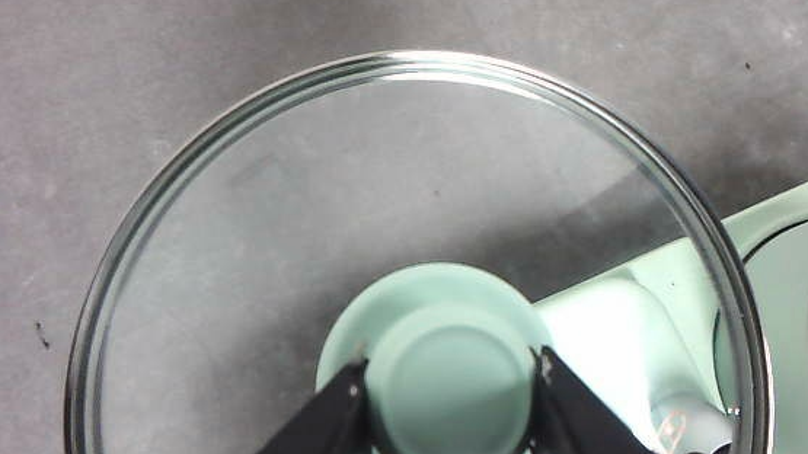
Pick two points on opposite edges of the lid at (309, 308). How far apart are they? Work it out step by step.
Real size ≈ 15.6 cm
Edge pixels: (77, 330), (740, 268)
Size in pixels = √((740 − 77)² + (330 − 268)²) = 666 px
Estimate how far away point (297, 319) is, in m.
0.381
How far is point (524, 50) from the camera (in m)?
0.430
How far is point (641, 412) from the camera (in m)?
0.296
